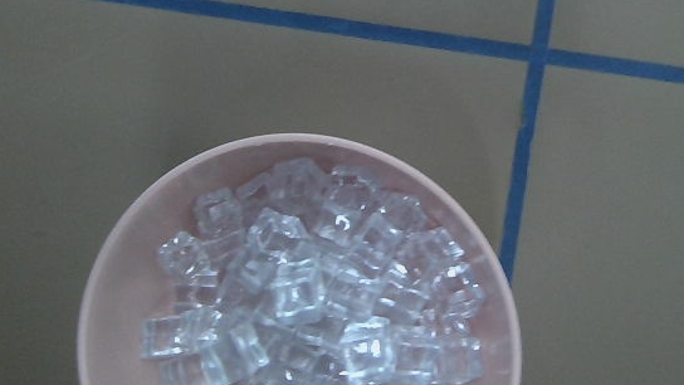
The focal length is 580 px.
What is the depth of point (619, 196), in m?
0.352
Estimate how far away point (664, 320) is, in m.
0.353
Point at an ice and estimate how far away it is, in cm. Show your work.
Position in the image: (218, 209)
Edge pixels: (197, 218), (240, 207)
Span in the image = √((240 - 197)² + (218 - 207)²) = 44 px
Real span ≈ 2.4 cm
Distance from the camera = focal length × real span / span in the image = 580 × 2.4 / 44 = 31.6 cm
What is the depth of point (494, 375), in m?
0.279
